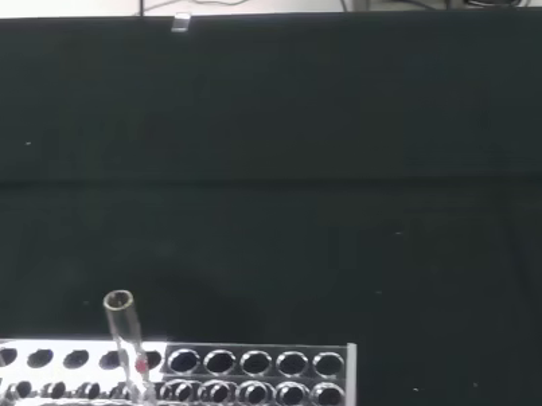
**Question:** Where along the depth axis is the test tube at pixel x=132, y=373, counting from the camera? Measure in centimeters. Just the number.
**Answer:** 50.5

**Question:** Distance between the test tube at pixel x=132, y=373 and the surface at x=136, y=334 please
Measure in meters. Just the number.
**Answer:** 0.029

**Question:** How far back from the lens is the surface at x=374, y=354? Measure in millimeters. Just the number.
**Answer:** 627

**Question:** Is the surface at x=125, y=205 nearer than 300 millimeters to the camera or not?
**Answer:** No

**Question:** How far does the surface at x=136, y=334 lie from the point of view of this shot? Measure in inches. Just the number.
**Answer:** 19.4

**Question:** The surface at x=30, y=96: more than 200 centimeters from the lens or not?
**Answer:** No

